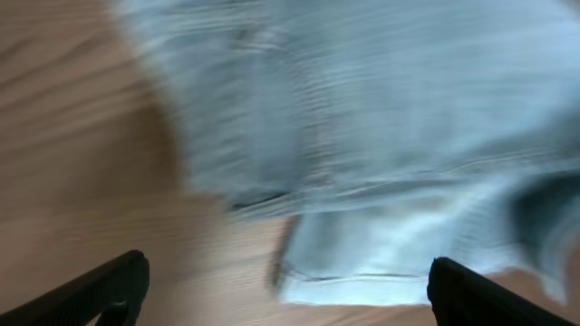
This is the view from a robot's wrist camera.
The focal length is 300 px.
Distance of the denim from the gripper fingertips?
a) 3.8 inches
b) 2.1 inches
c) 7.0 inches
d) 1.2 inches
c) 7.0 inches
